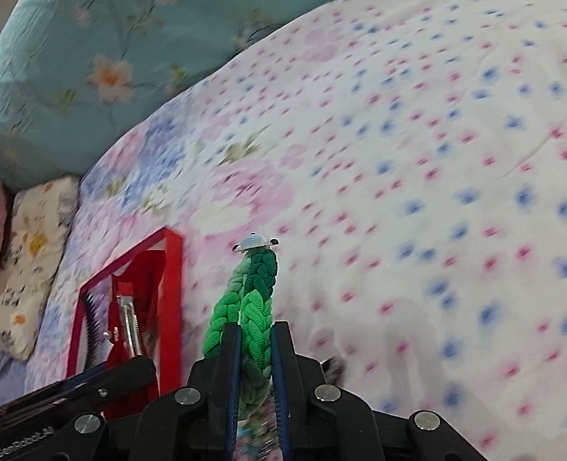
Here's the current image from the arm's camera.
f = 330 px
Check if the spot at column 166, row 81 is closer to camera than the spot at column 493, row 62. no
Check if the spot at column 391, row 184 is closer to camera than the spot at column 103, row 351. yes
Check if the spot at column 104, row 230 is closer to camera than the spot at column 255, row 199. no
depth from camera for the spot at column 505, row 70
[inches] 8.0
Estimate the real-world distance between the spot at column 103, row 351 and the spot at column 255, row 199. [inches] 10.3
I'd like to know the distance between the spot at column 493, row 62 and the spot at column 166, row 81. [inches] 18.5
